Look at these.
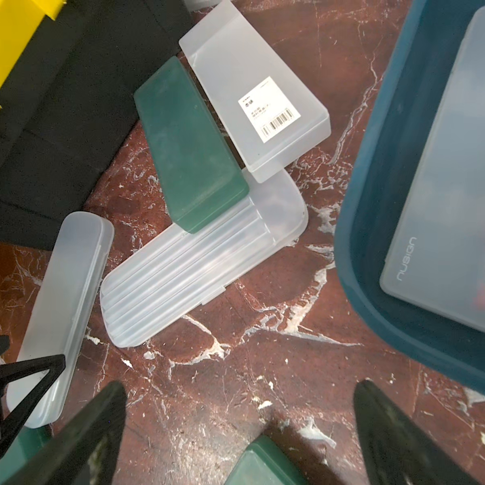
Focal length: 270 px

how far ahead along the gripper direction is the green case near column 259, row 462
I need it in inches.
1.4 inches

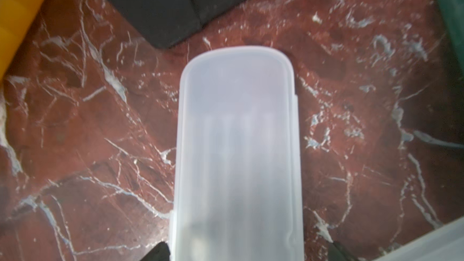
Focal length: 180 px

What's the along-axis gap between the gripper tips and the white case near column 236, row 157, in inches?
1.8 inches

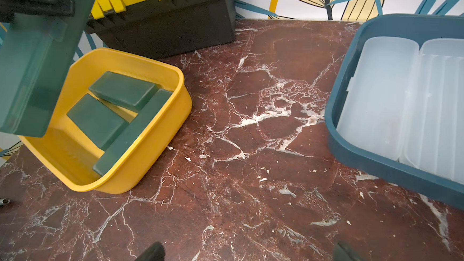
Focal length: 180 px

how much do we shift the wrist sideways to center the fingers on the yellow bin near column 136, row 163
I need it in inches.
left: 7.1 inches

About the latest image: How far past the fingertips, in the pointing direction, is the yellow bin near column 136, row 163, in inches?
7.2 inches

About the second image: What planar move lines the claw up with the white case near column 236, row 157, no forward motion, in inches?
left: 0.3 inches, then up: 1.1 inches

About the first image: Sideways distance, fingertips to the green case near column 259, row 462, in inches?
right: 0.6 inches

